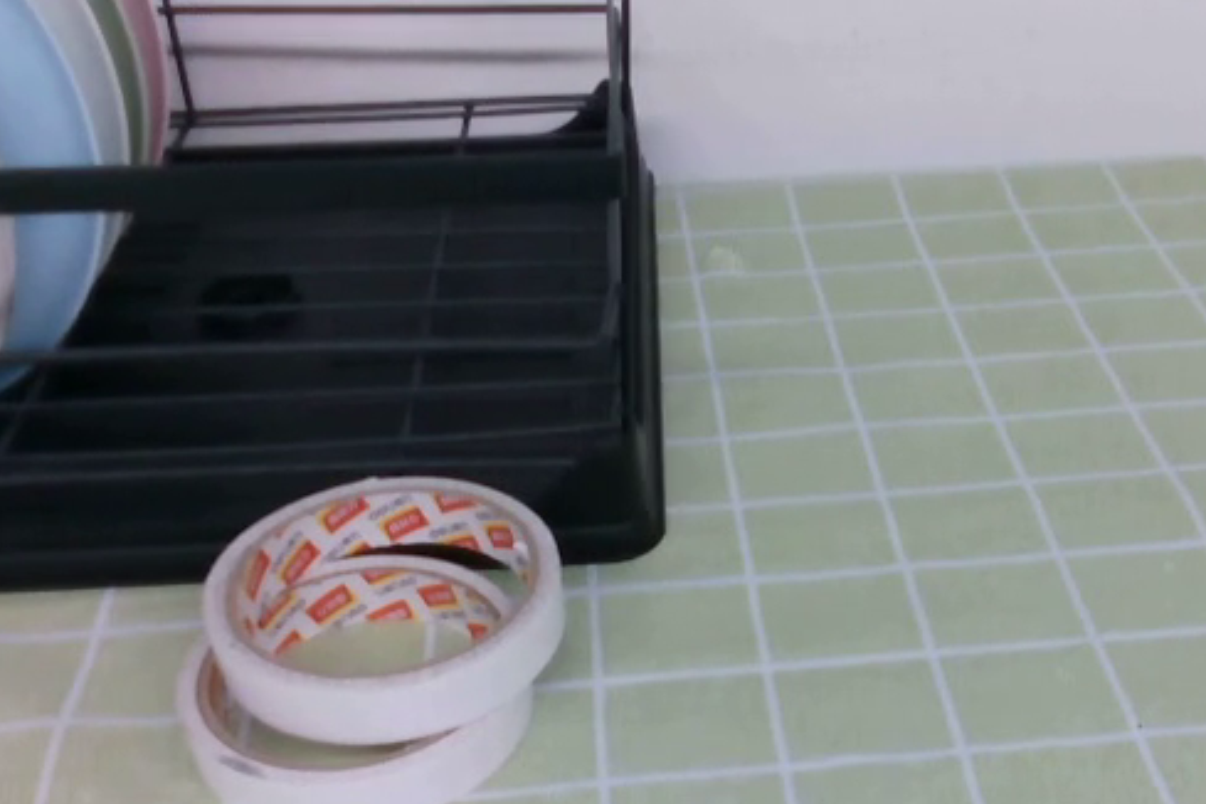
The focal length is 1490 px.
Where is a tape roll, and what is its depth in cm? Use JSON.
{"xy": [316, 566], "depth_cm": 43.3}
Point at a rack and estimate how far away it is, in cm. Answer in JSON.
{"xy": [329, 311], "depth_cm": 55.1}
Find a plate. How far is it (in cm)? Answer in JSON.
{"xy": [43, 127], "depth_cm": 46.1}
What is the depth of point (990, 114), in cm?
68.7
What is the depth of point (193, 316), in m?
0.546
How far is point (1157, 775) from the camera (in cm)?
41.5
